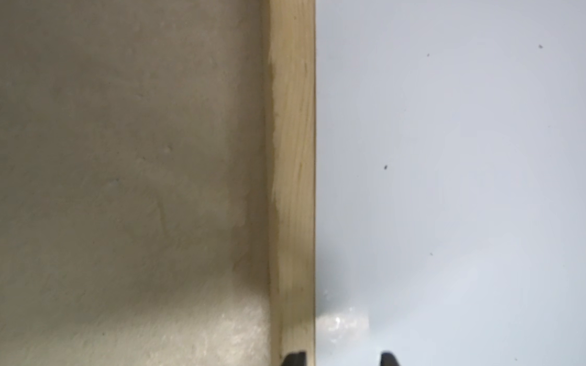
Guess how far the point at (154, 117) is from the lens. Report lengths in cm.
11.7 centimetres

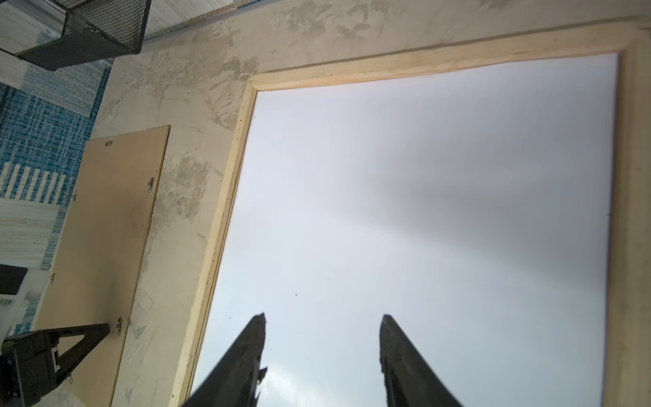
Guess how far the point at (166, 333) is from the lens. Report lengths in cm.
29.3 centimetres

